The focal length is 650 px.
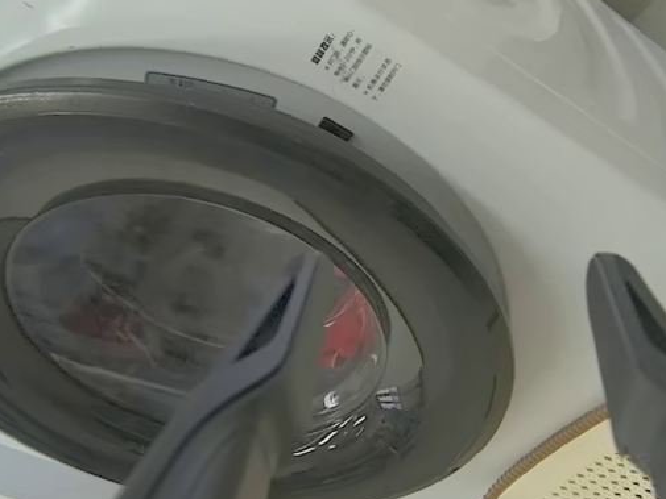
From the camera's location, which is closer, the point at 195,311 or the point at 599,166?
the point at 599,166

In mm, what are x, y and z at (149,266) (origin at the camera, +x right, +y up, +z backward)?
(-145, -12, -552)

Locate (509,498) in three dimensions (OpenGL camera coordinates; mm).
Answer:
(164, -231, -613)

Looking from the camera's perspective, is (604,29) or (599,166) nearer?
(599,166)

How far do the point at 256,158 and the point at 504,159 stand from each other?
0.148 m

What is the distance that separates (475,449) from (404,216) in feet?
0.820

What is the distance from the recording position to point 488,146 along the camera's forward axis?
382 mm

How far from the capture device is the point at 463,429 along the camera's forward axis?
20.31 inches

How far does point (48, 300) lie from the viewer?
0.564 meters

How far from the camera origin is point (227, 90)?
0.373 metres

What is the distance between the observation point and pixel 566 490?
595 millimetres

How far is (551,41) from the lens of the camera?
1.543ft

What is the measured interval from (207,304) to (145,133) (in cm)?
24.9

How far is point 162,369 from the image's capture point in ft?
2.096

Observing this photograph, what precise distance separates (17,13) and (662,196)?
40.0cm

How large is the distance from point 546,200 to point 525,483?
31.8 centimetres

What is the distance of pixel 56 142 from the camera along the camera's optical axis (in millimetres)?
390

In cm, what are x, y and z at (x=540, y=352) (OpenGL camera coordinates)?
(16.1, -8.1, -50.2)

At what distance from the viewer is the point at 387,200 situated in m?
0.369

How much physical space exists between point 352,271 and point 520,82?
0.163 meters

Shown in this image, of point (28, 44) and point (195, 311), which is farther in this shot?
point (195, 311)
